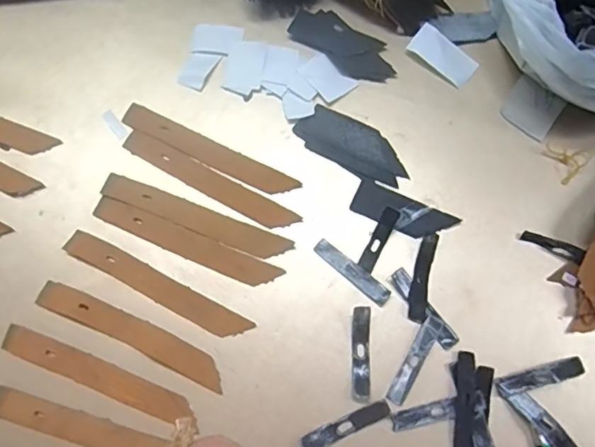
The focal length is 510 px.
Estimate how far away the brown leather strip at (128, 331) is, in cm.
30.4
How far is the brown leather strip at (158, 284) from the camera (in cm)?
31.2
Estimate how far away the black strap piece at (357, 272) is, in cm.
30.9
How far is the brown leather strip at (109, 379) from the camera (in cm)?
30.1
